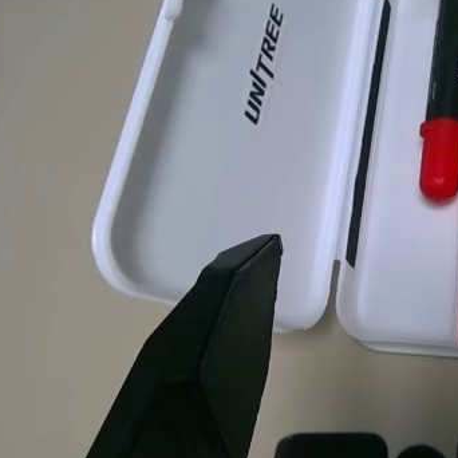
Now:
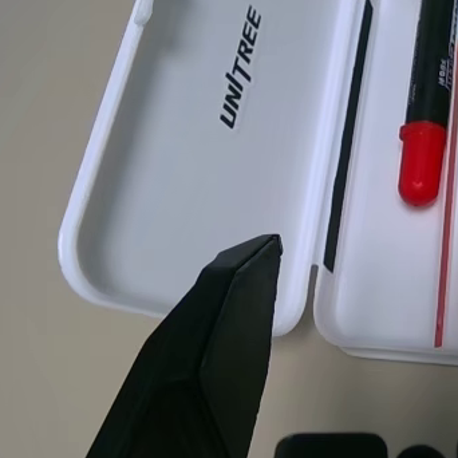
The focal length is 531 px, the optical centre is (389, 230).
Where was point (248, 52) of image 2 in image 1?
[271, 50]
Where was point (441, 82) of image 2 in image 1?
out of view
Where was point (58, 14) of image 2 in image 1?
[76, 15]
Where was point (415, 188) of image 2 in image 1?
[436, 184]
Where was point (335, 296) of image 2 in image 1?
[357, 291]
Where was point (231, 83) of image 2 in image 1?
[254, 80]
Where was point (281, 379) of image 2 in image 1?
[303, 373]
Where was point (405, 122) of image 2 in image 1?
[425, 119]
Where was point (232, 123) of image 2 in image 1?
[256, 120]
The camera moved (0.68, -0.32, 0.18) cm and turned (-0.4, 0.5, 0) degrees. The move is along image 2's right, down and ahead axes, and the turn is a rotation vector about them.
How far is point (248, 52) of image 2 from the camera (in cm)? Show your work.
Match in image 1: (271, 50)
Lens distortion: small
Corrected for the turn = (271, 50) rotated by (0.4, -0.5, 0) degrees = (266, 45)
Parallax in x = 266 - 248 = 18 px
Pixels from centre = 266 - 389 = -123 px
Depth = (focal length · move right - pixels from centre · move ahead) / parallax = (531 · 0.68 - (-123) · 0.18) / 18 = (361.08 - (-22.14)) / 18 = 383.22 / 18 = 21.3 cm
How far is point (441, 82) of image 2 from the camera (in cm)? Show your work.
Match in image 1: out of view, so can't triangulate
Depth by eye ≈ 22.3 cm
